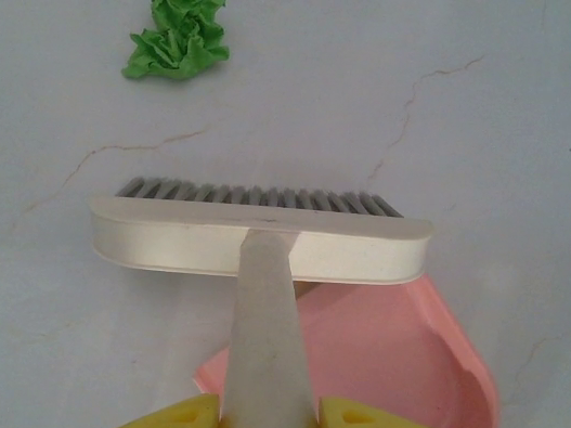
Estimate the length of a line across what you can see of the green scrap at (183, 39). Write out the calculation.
True size ≈ 5.3 cm
Edges: (132, 39), (220, 39)
Size in pixels = 220 − 132 = 88 px
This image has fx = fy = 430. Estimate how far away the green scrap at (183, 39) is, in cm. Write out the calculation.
Distance from the camera = focal length × true size ÷ size in pixels = 430 × 5.3 ÷ 88 = 25.9 cm
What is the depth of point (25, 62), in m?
0.262
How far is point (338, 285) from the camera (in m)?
0.276
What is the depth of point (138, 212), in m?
0.179
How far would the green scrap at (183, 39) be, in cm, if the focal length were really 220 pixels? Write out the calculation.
Distance from the camera = focal length × true size ÷ size in pixels = 220 × 5.3 ÷ 88 = 13.2 cm
